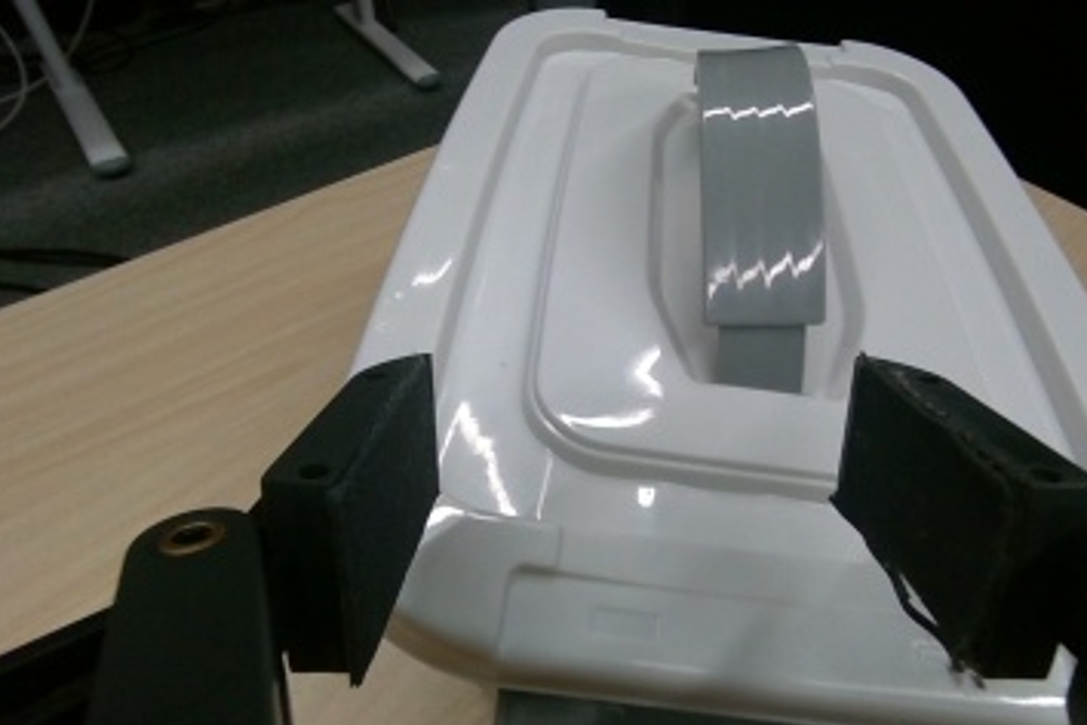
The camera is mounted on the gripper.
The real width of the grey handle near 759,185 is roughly 1.0 inches.
